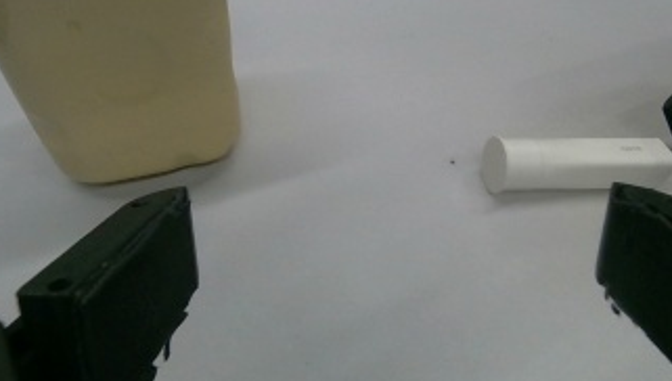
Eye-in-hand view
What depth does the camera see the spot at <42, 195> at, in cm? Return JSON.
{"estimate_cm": 20.7}
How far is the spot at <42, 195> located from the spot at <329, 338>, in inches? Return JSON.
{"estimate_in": 5.7}
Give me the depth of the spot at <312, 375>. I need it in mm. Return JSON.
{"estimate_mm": 157}
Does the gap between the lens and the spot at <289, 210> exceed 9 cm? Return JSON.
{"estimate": true}
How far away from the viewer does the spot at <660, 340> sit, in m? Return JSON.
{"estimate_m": 0.075}
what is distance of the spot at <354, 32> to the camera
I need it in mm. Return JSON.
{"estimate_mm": 318}
